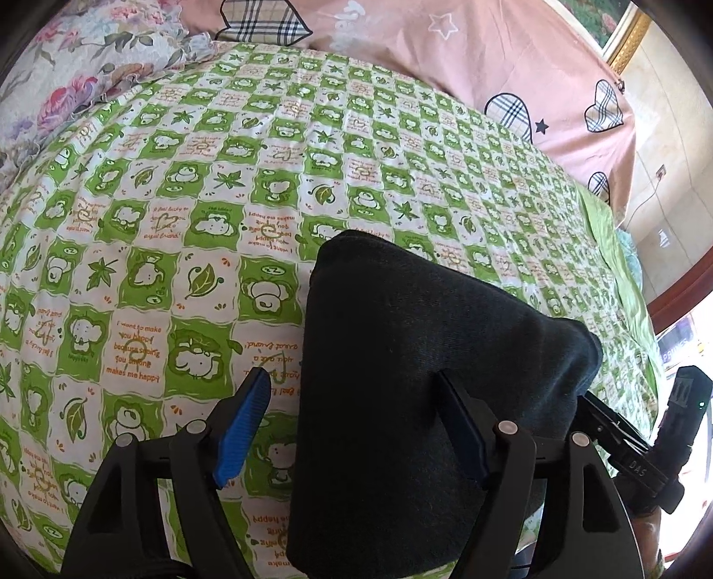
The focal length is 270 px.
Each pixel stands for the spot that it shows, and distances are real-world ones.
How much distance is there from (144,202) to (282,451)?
0.648ft

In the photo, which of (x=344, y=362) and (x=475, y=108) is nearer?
(x=344, y=362)

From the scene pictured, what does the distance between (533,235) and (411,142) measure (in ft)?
0.751

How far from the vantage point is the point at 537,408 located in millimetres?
129

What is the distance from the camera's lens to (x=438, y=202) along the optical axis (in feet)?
0.904

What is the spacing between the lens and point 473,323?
134 millimetres

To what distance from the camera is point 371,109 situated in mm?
310

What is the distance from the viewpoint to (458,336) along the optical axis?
0.127m

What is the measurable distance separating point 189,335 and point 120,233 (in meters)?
0.101

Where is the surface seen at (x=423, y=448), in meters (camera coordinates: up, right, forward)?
(-0.061, 0.030, 0.098)

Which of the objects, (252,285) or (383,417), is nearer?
(383,417)

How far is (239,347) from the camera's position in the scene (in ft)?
0.453

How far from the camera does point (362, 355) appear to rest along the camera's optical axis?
10.9cm

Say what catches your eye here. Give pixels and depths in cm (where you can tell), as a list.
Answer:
- green checked bed sheet (178,223): 16.0 cm
- floral pillow (67,58)
- black pants (424,356): 11.5 cm

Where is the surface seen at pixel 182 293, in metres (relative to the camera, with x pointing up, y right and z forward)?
(0.003, -0.098, 0.139)

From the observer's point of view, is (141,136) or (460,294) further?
(141,136)

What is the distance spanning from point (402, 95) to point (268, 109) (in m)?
0.232

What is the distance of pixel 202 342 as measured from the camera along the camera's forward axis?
13.1cm
